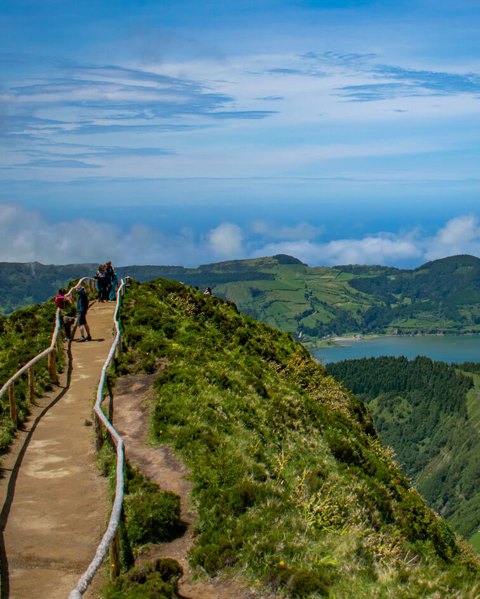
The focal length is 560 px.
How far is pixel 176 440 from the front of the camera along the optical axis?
49.8 feet

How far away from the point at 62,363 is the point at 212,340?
7844 mm

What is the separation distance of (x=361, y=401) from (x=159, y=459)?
25233 mm

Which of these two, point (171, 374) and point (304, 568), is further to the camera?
point (171, 374)

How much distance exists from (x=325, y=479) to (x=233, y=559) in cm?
588

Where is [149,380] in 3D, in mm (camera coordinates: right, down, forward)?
(-3315, 2988, 20633)

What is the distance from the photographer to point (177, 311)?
34.0 meters

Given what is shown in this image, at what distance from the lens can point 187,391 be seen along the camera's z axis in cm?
1884

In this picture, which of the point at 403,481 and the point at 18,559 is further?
the point at 403,481

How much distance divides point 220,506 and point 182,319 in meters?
20.2

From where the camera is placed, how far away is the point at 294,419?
21.0 meters

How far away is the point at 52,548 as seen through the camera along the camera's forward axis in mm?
10643

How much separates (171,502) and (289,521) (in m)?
2.45

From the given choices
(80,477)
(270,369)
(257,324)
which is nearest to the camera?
(80,477)

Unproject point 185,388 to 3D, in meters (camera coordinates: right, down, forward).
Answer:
(-1.85, 3.03, 19.00)

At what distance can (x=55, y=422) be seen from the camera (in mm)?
17219

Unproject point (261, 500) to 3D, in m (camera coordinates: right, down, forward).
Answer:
(0.45, 4.29, 12.00)

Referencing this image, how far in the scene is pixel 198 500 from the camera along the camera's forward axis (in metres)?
12.3

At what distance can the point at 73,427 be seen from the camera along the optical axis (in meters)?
16.7

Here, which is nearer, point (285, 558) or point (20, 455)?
point (285, 558)

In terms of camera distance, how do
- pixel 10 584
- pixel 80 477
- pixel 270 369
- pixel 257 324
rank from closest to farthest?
pixel 10 584 < pixel 80 477 < pixel 270 369 < pixel 257 324

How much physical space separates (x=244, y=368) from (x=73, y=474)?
12.4 m

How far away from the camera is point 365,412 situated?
36.5 metres
